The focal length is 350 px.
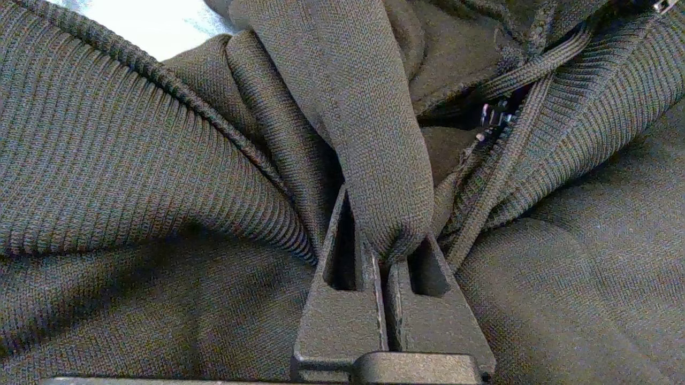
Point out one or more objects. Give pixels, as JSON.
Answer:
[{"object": "zipper", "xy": [495, 115]}]

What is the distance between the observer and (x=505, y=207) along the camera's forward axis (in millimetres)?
129
